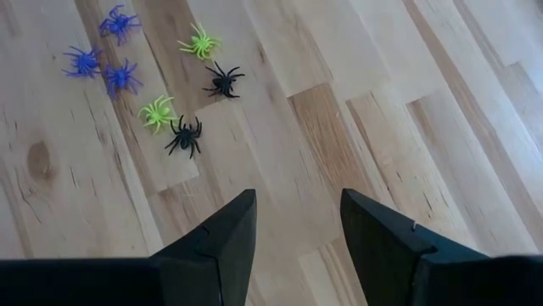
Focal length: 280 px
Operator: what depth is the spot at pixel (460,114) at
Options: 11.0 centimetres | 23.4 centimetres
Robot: 23.4 centimetres
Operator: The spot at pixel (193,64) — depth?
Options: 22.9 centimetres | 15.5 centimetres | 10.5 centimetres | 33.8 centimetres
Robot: 22.9 centimetres
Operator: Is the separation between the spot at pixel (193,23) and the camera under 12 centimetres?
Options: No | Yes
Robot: No
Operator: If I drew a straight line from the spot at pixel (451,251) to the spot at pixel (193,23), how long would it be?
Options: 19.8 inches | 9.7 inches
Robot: 9.7 inches
